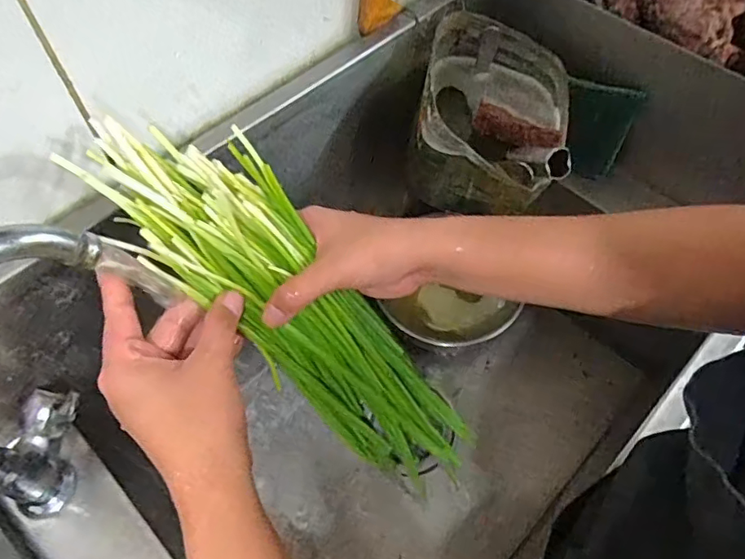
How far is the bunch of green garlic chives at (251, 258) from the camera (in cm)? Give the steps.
Edge pixels: (108, 115), (372, 461)
Actual size ≈ 30.6 cm
Size in the image = √((372 - 108)² + (461 - 115)²) = 435 px
Focal length ≈ 560 px
Depth = focal length · actual size / size in the image = 560 · 30.6 / 435 = 39.4 cm
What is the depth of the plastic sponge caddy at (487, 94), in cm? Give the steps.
Edge pixels: (475, 12), (475, 213)
Actual size ≈ 19.0 cm
Size in the image = 213 - 12 = 201 px
Depth = focal length · actual size / size in the image = 560 · 19.0 / 201 = 52.9 cm
